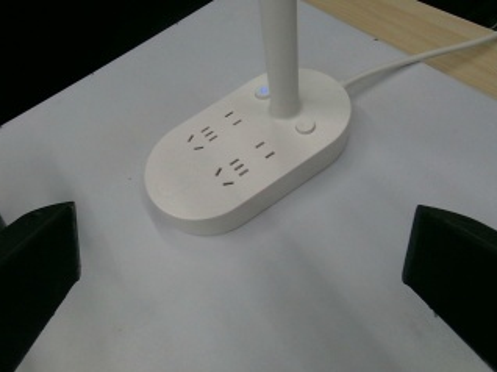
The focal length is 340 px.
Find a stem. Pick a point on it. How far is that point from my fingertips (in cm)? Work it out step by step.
Where the fingertips would meet: pixel (232, 213), depth ~ 11.2 cm
Stem: pixel (280, 53), depth ~ 21.9 cm
Forward = object depth - fingertip depth = 21.9 - 11.2 = 10.7 cm
Right of the fingertips ~ 4.0 cm
Down from the fingertips ~ -9.5 cm
Straight-line distance = sqrt(forward**2 + right**2 + down**2) = sqrt(10.7**2 + 4.0**2 + (-9.5)**2) = 14.9 cm
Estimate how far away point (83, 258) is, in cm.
28.5
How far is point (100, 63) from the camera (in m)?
0.479
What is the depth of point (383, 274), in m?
0.219
